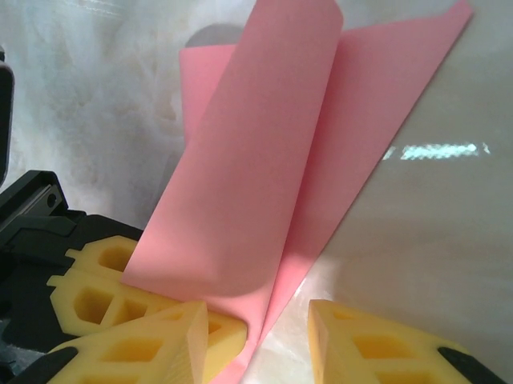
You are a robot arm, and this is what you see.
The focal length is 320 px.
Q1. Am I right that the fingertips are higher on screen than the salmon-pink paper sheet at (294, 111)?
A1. No

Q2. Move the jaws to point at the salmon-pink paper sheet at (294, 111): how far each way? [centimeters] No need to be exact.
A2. Right by 1 cm and up by 6 cm

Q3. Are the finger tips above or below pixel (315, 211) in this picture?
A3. Below

